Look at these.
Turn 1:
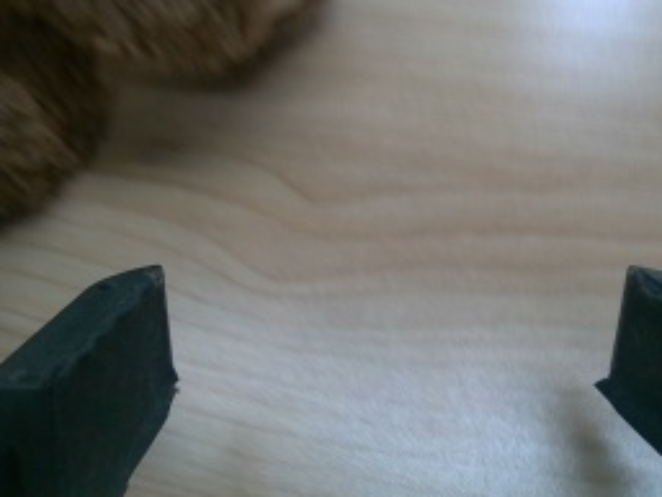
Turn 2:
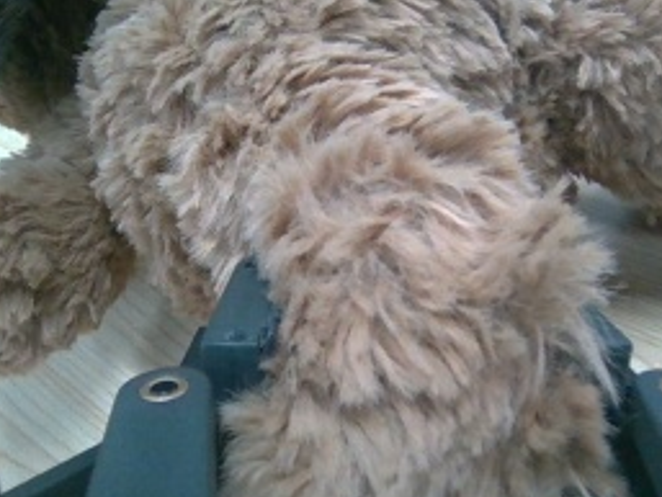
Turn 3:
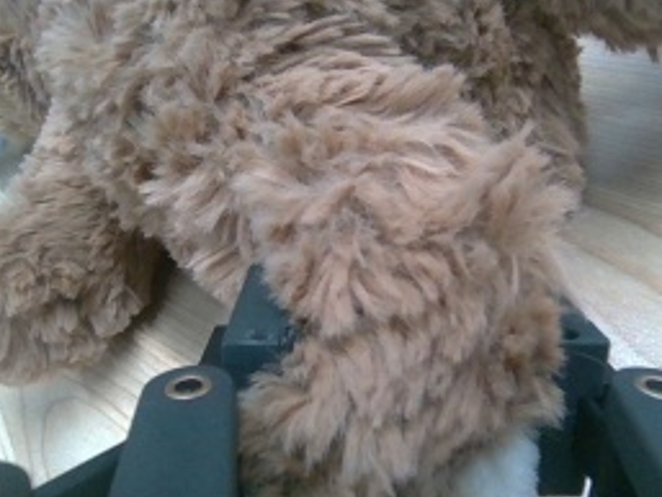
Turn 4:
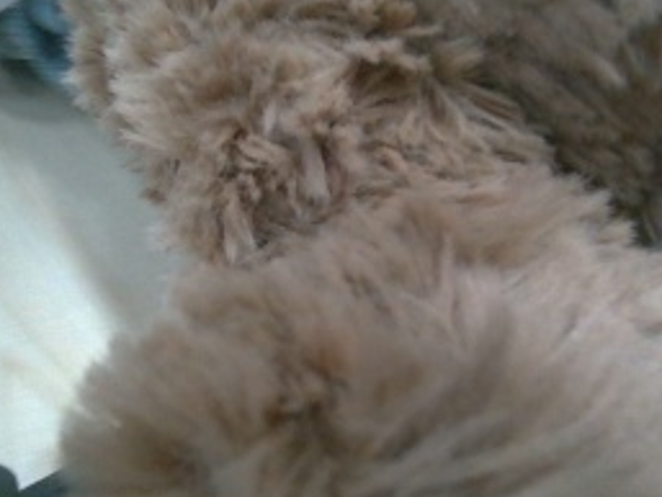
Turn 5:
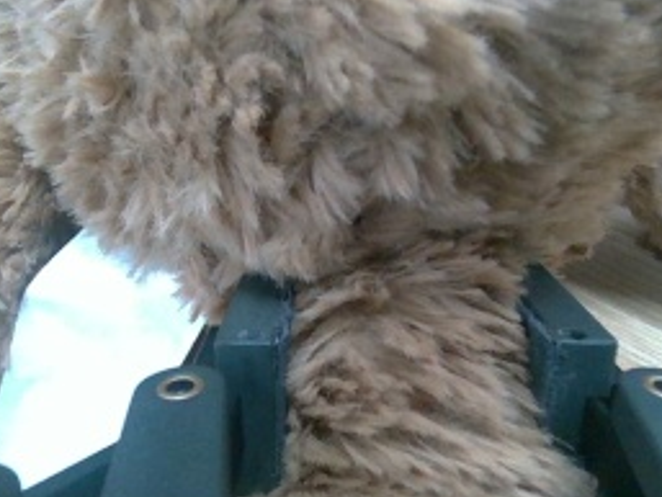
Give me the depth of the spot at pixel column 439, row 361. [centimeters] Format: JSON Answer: {"value_cm": 8}
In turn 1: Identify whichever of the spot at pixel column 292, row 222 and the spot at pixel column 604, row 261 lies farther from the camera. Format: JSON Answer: {"value": "spot at pixel column 292, row 222"}
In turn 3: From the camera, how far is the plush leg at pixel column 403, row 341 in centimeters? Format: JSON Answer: {"value_cm": 7}
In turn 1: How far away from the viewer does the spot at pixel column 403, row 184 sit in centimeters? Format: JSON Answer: {"value_cm": 15}
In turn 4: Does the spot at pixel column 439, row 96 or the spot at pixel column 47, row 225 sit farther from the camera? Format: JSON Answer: {"value": "spot at pixel column 47, row 225"}
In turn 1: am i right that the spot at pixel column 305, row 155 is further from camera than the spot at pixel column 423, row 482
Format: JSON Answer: {"value": true}
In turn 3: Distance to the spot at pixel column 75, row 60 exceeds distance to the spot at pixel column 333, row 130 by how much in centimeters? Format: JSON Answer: {"value_cm": 3}
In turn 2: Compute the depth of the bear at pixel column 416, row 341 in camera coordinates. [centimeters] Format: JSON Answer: {"value_cm": 7}
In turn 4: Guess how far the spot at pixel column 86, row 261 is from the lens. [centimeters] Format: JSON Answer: {"value_cm": 15}
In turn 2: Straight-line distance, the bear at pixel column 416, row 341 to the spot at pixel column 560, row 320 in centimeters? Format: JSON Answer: {"value_cm": 2}
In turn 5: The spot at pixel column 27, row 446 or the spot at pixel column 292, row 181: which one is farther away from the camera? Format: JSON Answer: {"value": "spot at pixel column 27, row 446"}
